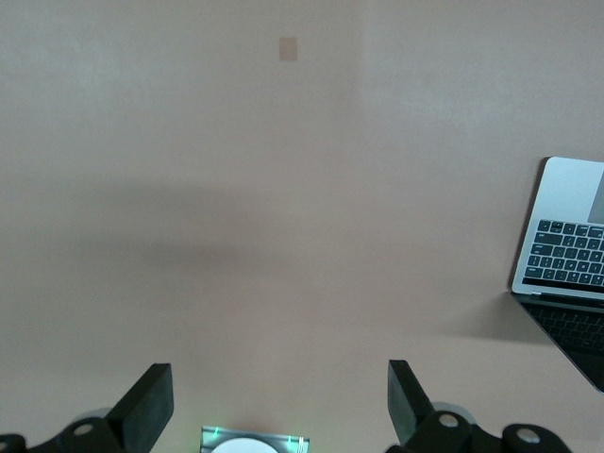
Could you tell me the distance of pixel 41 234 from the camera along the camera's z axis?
1.870 ft

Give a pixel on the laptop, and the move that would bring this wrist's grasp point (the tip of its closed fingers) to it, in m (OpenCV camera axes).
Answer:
[569,237], offset (0.405, -0.052, 0.376)

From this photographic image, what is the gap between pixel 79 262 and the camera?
0.580 m

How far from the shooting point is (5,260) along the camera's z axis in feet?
1.913

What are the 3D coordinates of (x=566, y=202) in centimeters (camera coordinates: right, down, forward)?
(38.1, -4.1, 52.7)

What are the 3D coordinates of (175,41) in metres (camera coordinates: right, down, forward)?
(-0.177, -0.258, 0.494)

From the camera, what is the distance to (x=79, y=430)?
0.102 meters

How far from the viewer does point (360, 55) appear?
49.1 centimetres

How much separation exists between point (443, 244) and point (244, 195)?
308 mm

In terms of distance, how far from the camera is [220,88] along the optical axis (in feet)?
1.665

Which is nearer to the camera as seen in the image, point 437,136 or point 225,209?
point 437,136

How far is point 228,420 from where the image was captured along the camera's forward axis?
648mm

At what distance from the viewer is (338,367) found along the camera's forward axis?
0.612m

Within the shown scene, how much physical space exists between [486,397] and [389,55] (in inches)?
22.49

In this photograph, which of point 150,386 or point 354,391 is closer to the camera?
point 150,386

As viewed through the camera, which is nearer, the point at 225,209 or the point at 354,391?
the point at 225,209

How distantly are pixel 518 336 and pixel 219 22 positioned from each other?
65.3cm

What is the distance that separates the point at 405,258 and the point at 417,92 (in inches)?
9.46
